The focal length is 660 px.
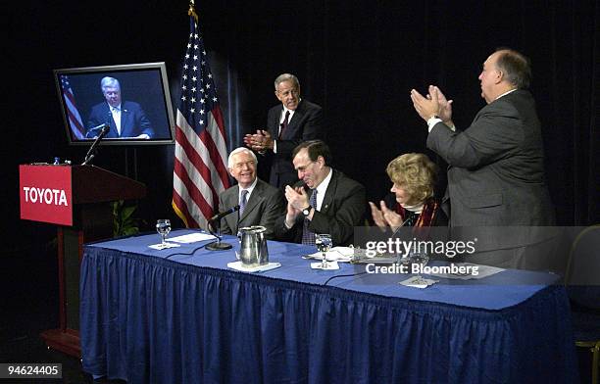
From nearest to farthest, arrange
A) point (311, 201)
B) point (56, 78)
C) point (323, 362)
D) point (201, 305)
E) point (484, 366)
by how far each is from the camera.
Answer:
point (484, 366), point (323, 362), point (201, 305), point (311, 201), point (56, 78)

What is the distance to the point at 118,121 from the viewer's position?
5.45m

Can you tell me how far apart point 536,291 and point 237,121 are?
14.3 feet

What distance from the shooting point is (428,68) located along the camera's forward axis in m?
4.80

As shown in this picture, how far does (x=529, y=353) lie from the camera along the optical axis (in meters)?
2.15

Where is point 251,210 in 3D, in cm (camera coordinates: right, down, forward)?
(-28, 11, 385)

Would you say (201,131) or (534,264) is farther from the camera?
(201,131)

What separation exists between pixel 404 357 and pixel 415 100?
4.05 feet

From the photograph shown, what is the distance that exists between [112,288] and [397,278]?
1.56 metres

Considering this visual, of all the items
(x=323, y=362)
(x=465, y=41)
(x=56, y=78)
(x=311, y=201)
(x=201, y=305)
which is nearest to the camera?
(x=323, y=362)

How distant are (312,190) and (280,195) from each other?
0.37 metres

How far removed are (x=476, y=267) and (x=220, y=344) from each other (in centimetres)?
110

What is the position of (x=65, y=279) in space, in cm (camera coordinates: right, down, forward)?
(-136, 51, 380)

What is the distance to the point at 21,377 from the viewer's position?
138 inches

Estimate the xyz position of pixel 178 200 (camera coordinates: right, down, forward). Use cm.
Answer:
(-86, 6, 467)

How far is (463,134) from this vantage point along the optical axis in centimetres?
276

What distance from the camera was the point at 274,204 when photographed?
384 cm

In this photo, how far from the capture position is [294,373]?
8.24 feet

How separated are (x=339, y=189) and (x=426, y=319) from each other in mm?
1443

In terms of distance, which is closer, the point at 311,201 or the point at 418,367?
the point at 418,367

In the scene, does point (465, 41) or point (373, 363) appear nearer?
point (373, 363)

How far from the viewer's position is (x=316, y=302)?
2457 mm

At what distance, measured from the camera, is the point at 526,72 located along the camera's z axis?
2.83 m
